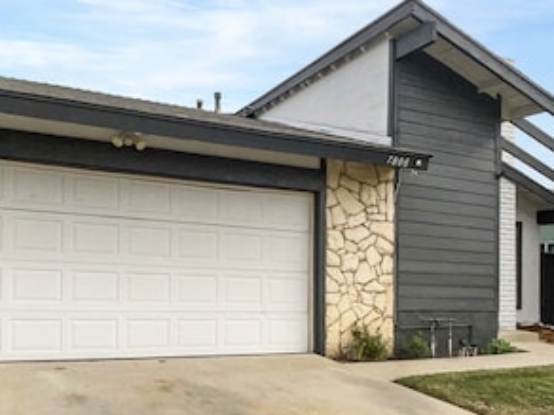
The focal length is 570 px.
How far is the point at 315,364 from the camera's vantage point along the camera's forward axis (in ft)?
22.0

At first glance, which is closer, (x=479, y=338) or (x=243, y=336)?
(x=243, y=336)

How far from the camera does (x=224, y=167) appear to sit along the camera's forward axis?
687 cm

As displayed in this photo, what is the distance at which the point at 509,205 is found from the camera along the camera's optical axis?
11603mm

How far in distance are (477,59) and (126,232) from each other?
537 cm

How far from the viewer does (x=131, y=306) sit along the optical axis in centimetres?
630

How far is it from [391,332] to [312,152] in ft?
9.21

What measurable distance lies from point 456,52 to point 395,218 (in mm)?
2560

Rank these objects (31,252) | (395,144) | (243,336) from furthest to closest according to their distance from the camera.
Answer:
1. (395,144)
2. (243,336)
3. (31,252)

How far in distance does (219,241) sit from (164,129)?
1.70m

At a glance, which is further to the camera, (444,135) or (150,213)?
(444,135)

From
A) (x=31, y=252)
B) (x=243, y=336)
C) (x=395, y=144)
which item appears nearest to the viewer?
(x=31, y=252)

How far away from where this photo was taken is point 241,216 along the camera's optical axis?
23.2 feet

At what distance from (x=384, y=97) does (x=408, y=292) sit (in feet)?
9.26

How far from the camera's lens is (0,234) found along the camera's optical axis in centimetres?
563

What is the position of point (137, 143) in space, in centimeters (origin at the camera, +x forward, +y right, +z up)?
(611, -151, 69)

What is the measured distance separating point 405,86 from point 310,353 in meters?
4.05

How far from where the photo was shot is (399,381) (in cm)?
614

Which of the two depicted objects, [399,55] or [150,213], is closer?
[150,213]

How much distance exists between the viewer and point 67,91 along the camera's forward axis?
707 centimetres

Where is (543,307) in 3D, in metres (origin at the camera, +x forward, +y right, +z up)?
(13.12, 5.92, -2.25)

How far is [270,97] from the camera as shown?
10964 mm

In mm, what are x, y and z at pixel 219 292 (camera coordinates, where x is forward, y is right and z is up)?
(6854, -710, -1030)
